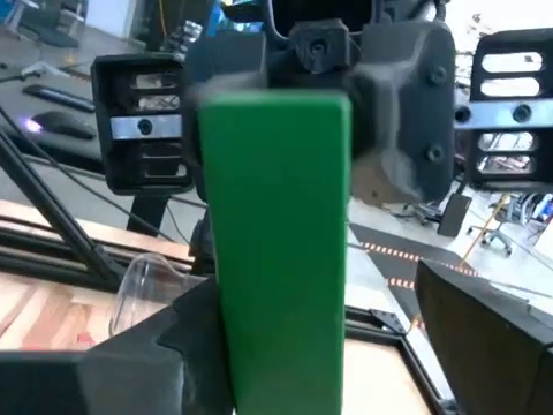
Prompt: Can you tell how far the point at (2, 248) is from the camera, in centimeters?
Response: 55 centimeters

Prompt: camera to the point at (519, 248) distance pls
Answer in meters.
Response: 4.72 meters

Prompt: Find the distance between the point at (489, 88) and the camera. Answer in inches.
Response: 5 inches

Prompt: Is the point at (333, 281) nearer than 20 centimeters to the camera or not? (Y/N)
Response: Y

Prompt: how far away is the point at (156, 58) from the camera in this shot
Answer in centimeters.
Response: 16 centimeters

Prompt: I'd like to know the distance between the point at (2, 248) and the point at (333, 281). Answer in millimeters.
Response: 622 millimeters

